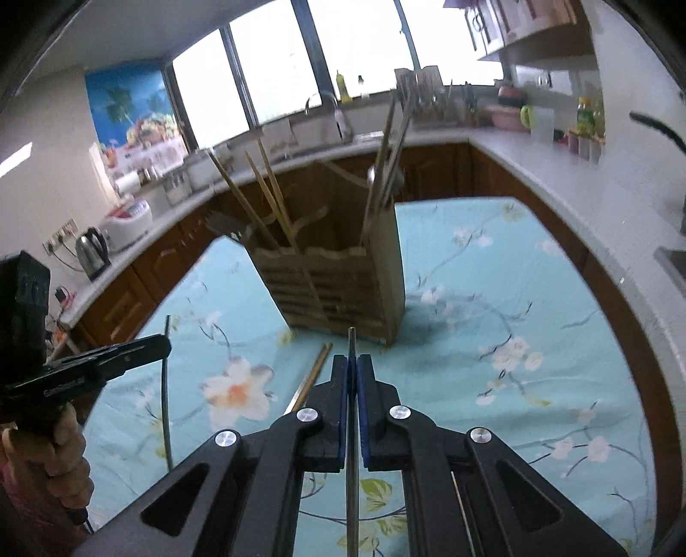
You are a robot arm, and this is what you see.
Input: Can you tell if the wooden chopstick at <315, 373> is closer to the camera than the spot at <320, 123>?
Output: yes
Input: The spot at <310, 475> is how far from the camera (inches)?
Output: 7.3 in
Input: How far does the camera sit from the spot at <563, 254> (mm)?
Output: 308 mm
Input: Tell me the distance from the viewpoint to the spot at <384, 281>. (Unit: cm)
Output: 23.8 cm
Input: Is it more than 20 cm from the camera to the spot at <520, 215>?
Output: yes
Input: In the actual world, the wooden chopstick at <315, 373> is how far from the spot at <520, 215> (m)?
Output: 0.459 m
